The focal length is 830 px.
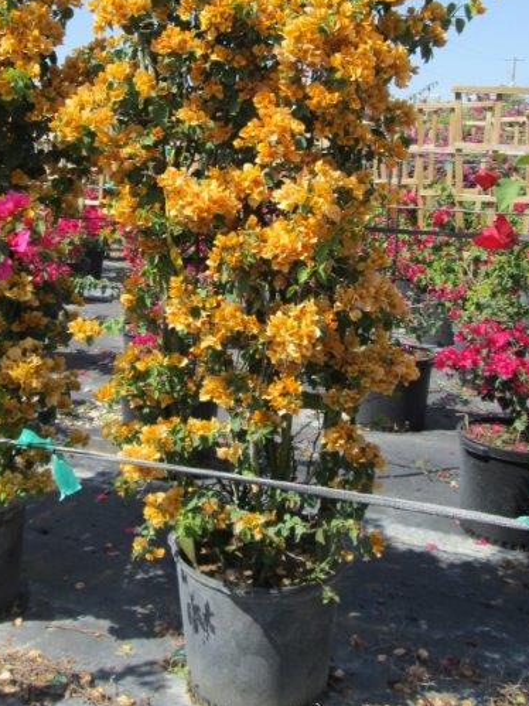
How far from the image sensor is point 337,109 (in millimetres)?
2576

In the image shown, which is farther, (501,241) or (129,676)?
(129,676)

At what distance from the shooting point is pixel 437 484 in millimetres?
5200

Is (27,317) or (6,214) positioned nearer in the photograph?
(6,214)

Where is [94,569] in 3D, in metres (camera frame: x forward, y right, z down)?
(3.95, -0.80, 1.00)

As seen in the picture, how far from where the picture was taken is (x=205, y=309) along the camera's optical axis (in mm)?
2670

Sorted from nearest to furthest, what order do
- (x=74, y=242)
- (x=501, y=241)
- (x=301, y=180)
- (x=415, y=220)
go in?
(x=501, y=241), (x=301, y=180), (x=74, y=242), (x=415, y=220)

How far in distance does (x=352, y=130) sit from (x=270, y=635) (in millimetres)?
1670

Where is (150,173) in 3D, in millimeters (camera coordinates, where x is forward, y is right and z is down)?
(2826, -394, -622)

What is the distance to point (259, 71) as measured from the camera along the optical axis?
2.72m

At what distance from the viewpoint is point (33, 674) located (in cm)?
312

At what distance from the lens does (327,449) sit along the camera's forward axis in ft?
9.58

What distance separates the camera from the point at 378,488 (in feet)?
10.3

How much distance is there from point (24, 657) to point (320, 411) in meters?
1.49

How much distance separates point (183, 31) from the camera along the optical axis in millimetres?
2683

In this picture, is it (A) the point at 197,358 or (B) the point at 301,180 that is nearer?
(B) the point at 301,180

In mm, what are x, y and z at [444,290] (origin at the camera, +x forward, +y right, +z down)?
(7278, 1569, -547)

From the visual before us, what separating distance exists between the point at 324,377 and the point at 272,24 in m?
1.17

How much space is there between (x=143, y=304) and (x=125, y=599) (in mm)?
1406

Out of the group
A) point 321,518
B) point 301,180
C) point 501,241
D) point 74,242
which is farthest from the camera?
point 74,242

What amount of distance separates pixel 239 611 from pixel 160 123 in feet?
5.38

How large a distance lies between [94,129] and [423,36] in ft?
3.87

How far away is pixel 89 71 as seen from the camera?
10.9 feet
